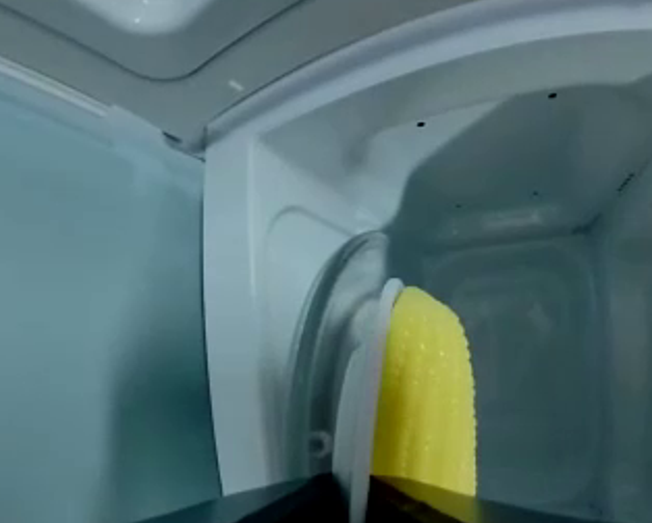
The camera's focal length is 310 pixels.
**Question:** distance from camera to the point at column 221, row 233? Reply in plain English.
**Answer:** About 120 millimeters.

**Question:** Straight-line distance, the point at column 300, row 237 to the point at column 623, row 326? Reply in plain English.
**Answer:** Approximately 267 millimeters.

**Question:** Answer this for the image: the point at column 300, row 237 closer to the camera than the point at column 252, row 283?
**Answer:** no

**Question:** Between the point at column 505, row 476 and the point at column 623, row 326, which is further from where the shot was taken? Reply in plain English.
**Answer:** The point at column 505, row 476, it's more distant.

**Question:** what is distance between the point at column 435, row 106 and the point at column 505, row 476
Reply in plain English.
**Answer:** Just about 319 millimeters.

